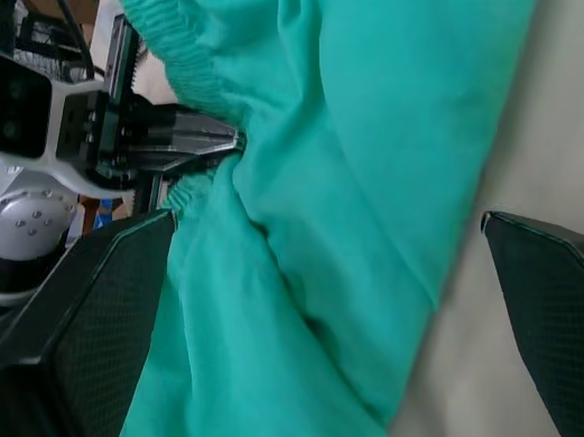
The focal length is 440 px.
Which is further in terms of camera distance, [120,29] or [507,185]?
[120,29]

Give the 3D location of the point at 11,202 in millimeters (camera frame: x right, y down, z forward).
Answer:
(-167, -10, 266)

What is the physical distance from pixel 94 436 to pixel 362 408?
0.086 m

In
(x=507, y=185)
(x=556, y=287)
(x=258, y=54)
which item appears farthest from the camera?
(x=258, y=54)

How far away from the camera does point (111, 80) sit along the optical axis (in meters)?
0.203

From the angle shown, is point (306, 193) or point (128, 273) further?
point (306, 193)

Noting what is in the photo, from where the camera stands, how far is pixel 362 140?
0.376 ft

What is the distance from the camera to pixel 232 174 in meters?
0.166

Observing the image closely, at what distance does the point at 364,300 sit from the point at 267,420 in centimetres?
5.1

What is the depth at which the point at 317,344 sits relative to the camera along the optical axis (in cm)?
13.5

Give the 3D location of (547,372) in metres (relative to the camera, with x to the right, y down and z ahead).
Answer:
(0.046, 0.028, 0.078)

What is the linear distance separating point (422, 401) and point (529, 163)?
0.073 metres

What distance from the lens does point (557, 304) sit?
0.074 metres

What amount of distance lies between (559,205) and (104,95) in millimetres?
187

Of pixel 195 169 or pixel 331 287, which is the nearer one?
pixel 331 287

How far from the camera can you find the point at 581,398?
7.0cm

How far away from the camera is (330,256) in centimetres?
12.9

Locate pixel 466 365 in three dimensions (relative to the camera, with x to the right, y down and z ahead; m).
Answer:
(0.046, 0.039, 0.116)

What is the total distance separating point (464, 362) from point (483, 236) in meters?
0.034

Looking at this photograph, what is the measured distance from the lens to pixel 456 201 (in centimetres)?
10.9

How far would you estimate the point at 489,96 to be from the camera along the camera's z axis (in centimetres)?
10.2

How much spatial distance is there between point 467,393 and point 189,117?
0.152 metres

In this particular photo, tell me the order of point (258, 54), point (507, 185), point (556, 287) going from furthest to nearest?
point (258, 54) > point (507, 185) > point (556, 287)
